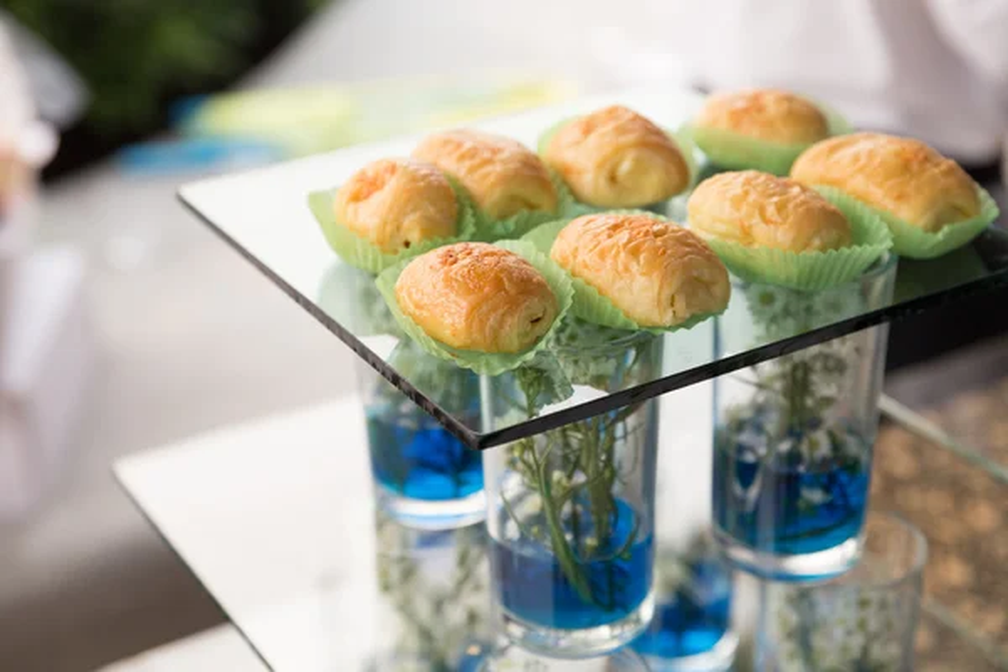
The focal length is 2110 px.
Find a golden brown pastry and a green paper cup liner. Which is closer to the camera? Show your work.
Golden brown pastry: pixel (892, 177), depth ≈ 87.4 cm
Green paper cup liner: pixel (471, 355), depth ≈ 78.4 cm
Compare the depths: 78.4 < 87.4
Closer: green paper cup liner
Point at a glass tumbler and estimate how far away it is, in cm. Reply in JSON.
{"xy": [577, 501], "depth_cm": 83.2}
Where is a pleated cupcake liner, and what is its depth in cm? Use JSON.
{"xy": [812, 261], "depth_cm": 83.0}
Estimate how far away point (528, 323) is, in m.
0.786
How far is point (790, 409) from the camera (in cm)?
88.9
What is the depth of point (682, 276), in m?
0.799
